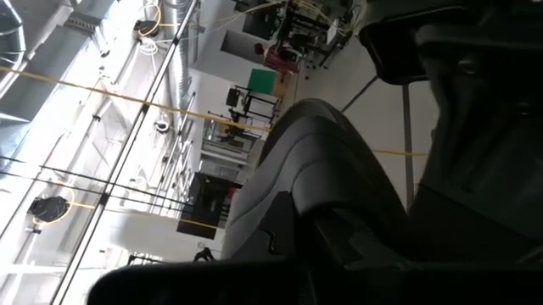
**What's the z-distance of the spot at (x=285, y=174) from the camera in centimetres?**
10.9 cm

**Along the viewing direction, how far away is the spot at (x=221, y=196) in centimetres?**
279.5 cm

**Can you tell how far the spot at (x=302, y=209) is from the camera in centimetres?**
8.8 cm

